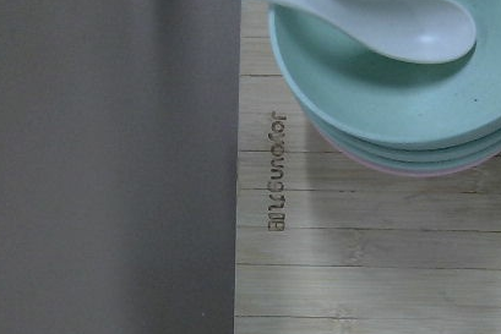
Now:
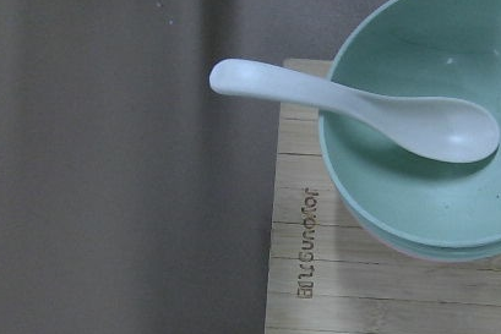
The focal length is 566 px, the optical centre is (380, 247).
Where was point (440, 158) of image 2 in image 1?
[410, 59]
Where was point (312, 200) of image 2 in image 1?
[280, 124]
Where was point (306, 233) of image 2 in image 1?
[275, 161]
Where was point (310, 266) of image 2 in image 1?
[281, 196]
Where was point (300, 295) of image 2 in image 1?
[271, 228]
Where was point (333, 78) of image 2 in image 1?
out of view
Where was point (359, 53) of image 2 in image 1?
out of view
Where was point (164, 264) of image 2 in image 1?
[126, 203]
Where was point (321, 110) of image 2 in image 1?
[271, 5]
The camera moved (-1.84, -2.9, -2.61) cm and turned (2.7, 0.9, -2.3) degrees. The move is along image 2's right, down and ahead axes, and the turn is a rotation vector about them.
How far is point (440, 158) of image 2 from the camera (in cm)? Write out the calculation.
Match in image 1: (410, 59)
Lens distortion: small
Without the rotation = (410, 59) rotated by (-2.7, -0.9, 2.3) degrees = (408, 89)
Shift in y = 89 - 158 = -69 px
Pixels from centre = 89 - 247 = -158 px
Depth = (focal length * move down - pixels from centre * move ahead) / shift = (566 * (-2.9) - (-158) * (-2.61)) / (-69) = (-1641.4 - 412.38) / (-69) = -2053.78 / (-69) = 29.8 cm
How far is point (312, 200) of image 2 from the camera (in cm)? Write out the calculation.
Match in image 1: (280, 124)
Lens distortion: small
Without the rotation = (280, 124) rotated by (-2.7, -0.9, 2.3) degrees = (276, 147)
Shift in y = 147 - 200 = -53 px
Pixels from centre = 147 - 247 = -100 px
Depth = (focal length * move down - pixels from centre * move ahead) / shift = (566 * (-2.9) - (-100) * (-2.61)) / (-53) = (-1641.4 - 261) / (-53) = -1902.4 / (-53) = 35.9 cm
